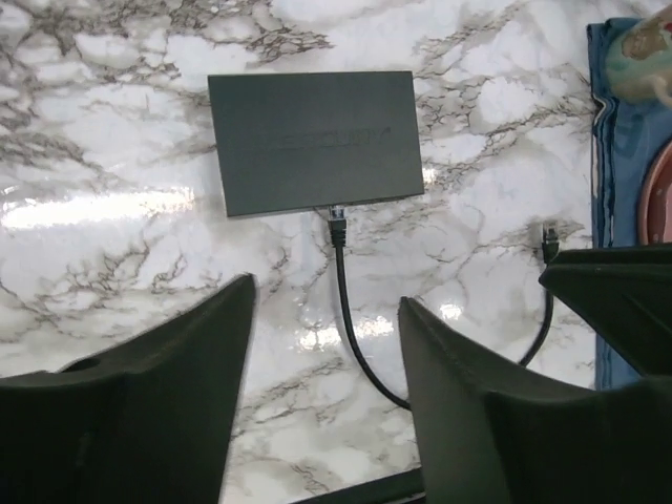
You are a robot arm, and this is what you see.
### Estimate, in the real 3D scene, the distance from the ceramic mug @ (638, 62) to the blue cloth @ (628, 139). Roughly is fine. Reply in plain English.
About 72 millimetres, straight-line.

